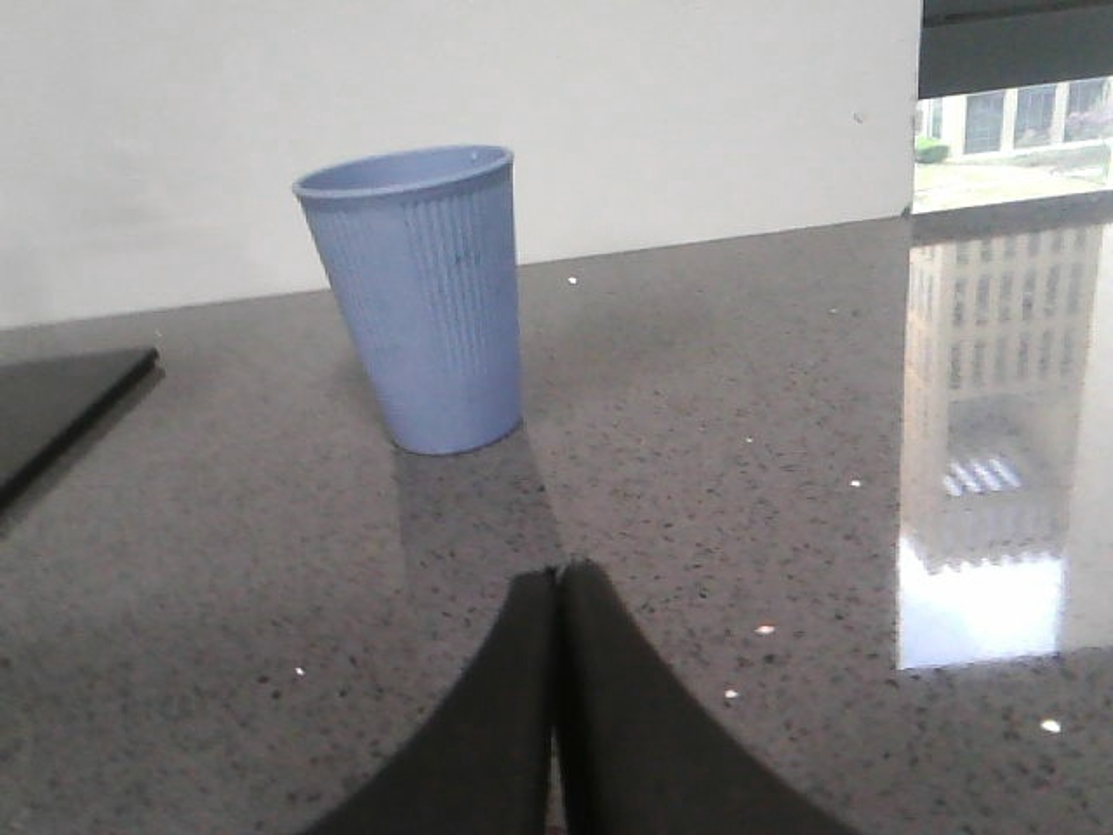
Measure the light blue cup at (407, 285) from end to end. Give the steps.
Real size ≈ 12.7 cm
Opposite edges: (402, 152), (414, 451)
Size in the image = √((414 − 402)² + (451 − 152)²) = 299 px
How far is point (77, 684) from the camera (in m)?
0.24
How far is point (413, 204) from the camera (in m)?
0.29
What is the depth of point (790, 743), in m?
0.20
